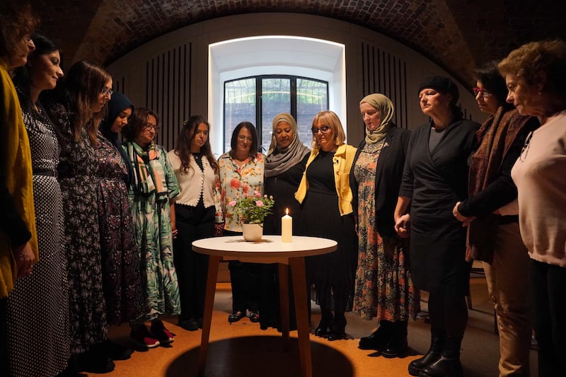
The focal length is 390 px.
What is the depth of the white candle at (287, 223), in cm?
211.3
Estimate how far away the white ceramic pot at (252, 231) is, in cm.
218.6
